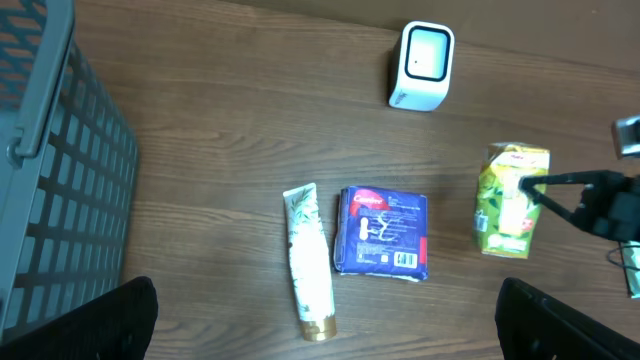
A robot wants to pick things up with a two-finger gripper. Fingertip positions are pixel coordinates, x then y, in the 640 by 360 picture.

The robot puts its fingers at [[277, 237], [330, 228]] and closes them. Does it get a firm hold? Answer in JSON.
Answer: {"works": true}

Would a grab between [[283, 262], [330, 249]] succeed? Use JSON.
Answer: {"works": true}

